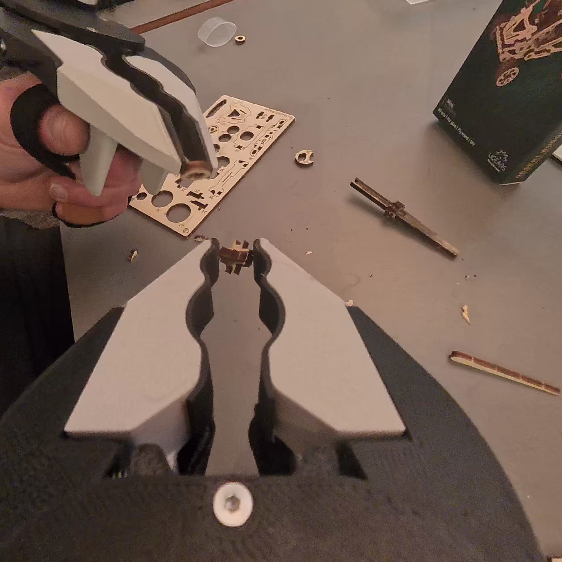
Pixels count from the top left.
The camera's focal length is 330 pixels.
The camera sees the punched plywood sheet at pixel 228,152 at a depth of 306mm.
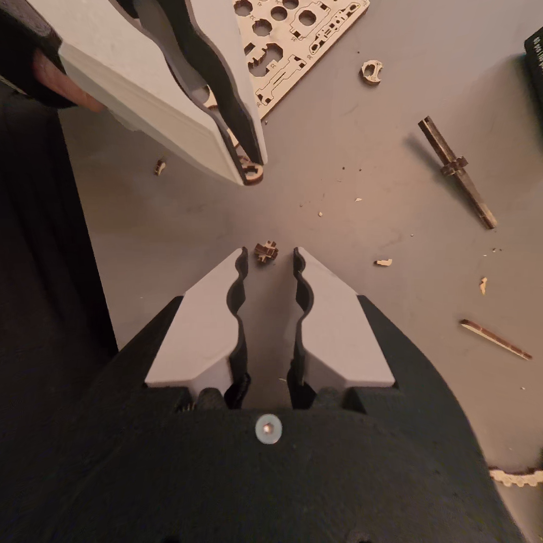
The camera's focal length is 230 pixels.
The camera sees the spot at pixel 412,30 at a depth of 179mm.
